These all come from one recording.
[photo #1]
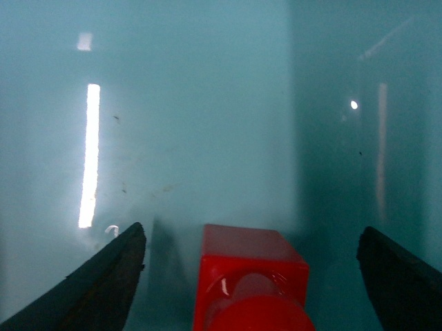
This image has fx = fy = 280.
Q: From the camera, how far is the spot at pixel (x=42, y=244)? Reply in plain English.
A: The distance from the camera to the spot at pixel (x=42, y=244) comes out to 10.9 centimeters.
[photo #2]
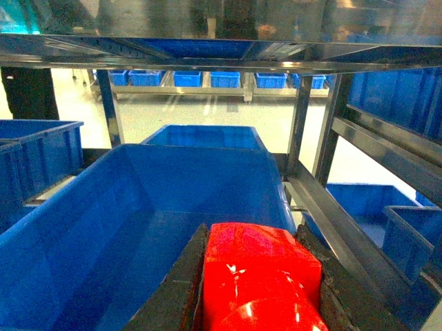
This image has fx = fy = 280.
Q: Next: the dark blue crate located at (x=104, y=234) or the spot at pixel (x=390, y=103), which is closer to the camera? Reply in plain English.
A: Between the spot at pixel (x=390, y=103) and the dark blue crate located at (x=104, y=234), the nearer to the camera turns out to be the dark blue crate located at (x=104, y=234).
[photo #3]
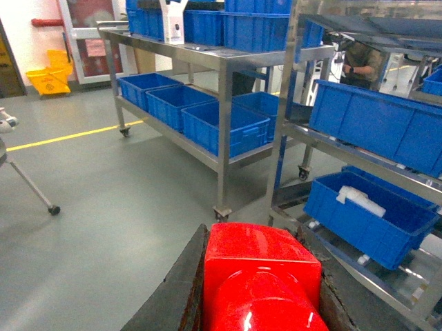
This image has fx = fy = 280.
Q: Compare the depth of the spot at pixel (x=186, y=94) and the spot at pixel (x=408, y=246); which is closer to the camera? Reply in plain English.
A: Of the spot at pixel (x=186, y=94) and the spot at pixel (x=408, y=246), the lower depth value goes to the spot at pixel (x=408, y=246).
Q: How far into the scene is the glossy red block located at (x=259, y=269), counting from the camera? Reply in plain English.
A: The distance between the lens and the glossy red block located at (x=259, y=269) is 7.6 centimeters.
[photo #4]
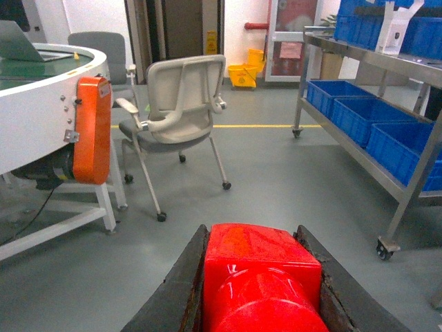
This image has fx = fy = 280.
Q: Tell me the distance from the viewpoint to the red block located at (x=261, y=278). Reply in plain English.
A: Measured from the camera, the red block located at (x=261, y=278) is 7.1 centimeters away.
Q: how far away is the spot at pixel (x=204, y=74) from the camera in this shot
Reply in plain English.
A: The spot at pixel (x=204, y=74) is at a depth of 135.6 centimeters.
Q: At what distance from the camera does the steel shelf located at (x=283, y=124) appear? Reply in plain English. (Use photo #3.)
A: The camera is separated from the steel shelf located at (x=283, y=124) by 108.0 centimeters.
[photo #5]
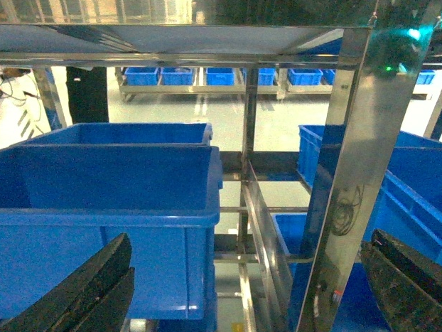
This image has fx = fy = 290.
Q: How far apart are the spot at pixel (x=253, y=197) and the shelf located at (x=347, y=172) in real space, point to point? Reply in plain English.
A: The estimated distance from the shelf located at (x=347, y=172) to the spot at pixel (x=253, y=197) is 58.6 centimeters.
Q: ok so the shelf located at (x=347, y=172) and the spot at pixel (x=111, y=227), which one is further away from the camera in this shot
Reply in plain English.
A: Of the two, the shelf located at (x=347, y=172) and the spot at pixel (x=111, y=227), the farther is the spot at pixel (x=111, y=227).
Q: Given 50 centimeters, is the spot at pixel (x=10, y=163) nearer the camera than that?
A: no
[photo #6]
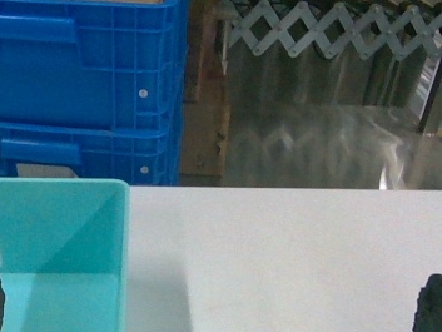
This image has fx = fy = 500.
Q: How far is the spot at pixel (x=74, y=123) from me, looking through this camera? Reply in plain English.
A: In this image, the depth of the spot at pixel (x=74, y=123) is roughly 62.6 centimeters.
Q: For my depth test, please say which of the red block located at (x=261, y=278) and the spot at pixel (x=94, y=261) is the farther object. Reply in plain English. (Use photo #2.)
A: Of the red block located at (x=261, y=278) and the spot at pixel (x=94, y=261), the one sitting further away is the spot at pixel (x=94, y=261).
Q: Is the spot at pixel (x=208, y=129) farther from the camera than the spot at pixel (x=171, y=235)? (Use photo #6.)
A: yes
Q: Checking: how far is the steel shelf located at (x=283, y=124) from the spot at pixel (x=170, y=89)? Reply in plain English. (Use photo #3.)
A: A string stretched from the steel shelf located at (x=283, y=124) to the spot at pixel (x=170, y=89) would measure 124.0 centimeters.
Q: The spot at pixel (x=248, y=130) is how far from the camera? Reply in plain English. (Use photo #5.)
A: The spot at pixel (x=248, y=130) is at a depth of 98.0 centimeters.
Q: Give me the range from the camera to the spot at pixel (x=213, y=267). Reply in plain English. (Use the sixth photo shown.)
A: Measured from the camera, the spot at pixel (x=213, y=267) is 49.4 centimeters away.
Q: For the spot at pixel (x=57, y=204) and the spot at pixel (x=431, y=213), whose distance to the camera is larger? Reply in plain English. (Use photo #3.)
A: Depth comparison of the spot at pixel (x=57, y=204) and the spot at pixel (x=431, y=213): the farther is the spot at pixel (x=57, y=204).
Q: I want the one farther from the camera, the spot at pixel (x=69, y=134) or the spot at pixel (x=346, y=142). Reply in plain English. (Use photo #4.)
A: Of the pair the spot at pixel (x=69, y=134) and the spot at pixel (x=346, y=142), the one farther out is the spot at pixel (x=346, y=142).
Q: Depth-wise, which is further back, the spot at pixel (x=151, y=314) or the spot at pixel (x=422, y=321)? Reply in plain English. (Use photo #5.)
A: When the spot at pixel (x=151, y=314) and the spot at pixel (x=422, y=321) are compared by camera distance, the farther is the spot at pixel (x=151, y=314).
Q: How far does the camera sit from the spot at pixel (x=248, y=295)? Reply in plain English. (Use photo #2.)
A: From where the picture was taken, the spot at pixel (x=248, y=295) is about 6.7 centimeters away.
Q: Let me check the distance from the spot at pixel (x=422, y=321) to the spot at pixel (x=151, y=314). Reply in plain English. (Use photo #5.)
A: A straight line from the spot at pixel (x=422, y=321) to the spot at pixel (x=151, y=314) would be 38.9 centimeters long.
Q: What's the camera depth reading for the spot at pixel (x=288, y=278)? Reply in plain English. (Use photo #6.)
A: The spot at pixel (x=288, y=278) is at a depth of 49.5 centimeters.
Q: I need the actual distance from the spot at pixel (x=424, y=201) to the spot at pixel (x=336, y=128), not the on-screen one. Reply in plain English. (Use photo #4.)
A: The vector from the spot at pixel (x=424, y=201) to the spot at pixel (x=336, y=128) has a length of 76.2 centimeters.
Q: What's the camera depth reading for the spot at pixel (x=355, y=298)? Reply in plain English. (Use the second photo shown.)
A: In camera coordinates, the spot at pixel (x=355, y=298) has a depth of 6.7 centimeters.
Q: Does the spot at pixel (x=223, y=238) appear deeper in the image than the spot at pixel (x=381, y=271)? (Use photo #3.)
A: no
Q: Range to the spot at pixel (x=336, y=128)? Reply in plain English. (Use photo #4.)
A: The spot at pixel (x=336, y=128) lies at roughly 183.9 centimeters from the camera.
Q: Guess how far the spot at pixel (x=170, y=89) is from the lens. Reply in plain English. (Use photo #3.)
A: The depth of the spot at pixel (x=170, y=89) is 205.5 centimeters.
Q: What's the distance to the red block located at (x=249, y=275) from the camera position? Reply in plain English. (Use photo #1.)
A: The distance from the camera to the red block located at (x=249, y=275) comes out to 7.7 centimeters.
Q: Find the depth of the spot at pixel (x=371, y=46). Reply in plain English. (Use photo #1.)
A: Measured from the camera, the spot at pixel (x=371, y=46) is 11.6 centimeters away.
